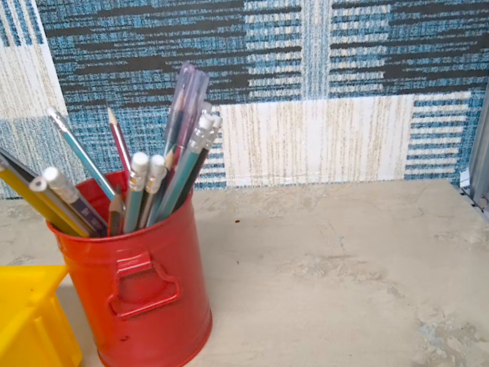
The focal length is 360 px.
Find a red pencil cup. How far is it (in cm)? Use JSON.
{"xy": [136, 275], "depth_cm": 21.2}
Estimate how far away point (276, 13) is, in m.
0.433
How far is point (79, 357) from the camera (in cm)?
26.3
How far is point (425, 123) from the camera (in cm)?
48.3
